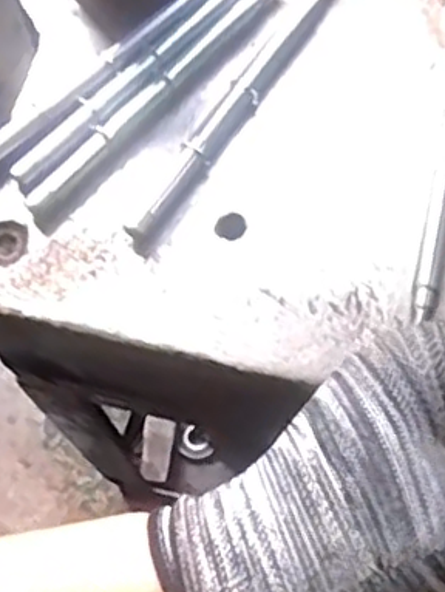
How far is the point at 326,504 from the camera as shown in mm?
245

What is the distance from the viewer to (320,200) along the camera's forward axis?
1.360 feet

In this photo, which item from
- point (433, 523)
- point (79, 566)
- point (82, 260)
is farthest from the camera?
point (82, 260)

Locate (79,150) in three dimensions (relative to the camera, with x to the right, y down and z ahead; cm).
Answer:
(-6.4, -6.5, 41.9)

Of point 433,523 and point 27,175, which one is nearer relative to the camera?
point 433,523

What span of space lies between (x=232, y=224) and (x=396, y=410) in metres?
0.175

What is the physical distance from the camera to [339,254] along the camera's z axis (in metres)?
0.402

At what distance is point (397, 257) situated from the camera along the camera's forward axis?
395 mm

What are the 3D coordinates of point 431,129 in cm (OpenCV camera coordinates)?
(9.6, -7.6, 41.7)

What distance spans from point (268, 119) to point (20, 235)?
126 millimetres

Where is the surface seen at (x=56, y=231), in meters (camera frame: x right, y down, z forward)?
(-0.074, -0.029, 0.415)

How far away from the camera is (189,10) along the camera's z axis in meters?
0.440

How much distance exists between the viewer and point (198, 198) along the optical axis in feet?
1.359

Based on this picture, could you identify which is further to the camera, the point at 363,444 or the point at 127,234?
the point at 127,234

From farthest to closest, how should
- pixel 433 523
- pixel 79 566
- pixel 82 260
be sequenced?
pixel 82 260 > pixel 79 566 > pixel 433 523

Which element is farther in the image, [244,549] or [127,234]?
[127,234]

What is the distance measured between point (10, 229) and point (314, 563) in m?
0.240

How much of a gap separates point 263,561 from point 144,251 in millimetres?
191

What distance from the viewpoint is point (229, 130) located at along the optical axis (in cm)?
42.4

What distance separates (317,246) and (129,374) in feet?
0.419

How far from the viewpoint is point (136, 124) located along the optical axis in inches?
16.77

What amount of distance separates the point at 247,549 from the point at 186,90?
24.9 centimetres

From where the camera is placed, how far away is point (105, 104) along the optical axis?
1.400 ft
